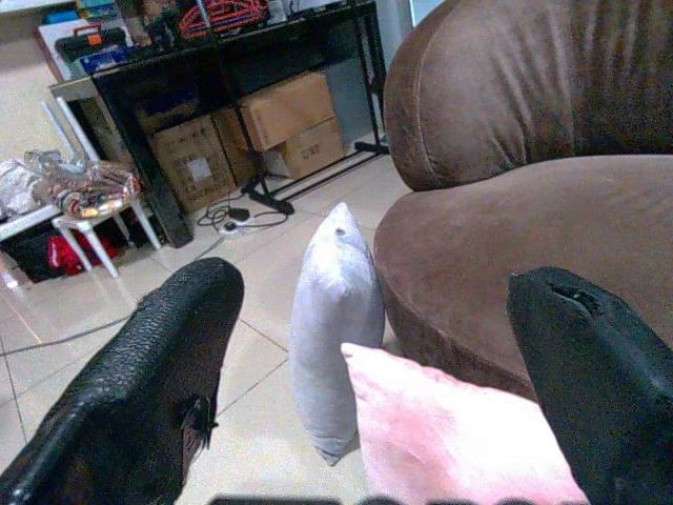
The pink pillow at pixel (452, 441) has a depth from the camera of 39 centimetres.
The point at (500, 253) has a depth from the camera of 51 centimetres.
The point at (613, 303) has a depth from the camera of 7 centimetres.
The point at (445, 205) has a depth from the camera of 66 centimetres.
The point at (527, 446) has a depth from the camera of 35 centimetres.
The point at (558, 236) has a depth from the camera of 50 centimetres.
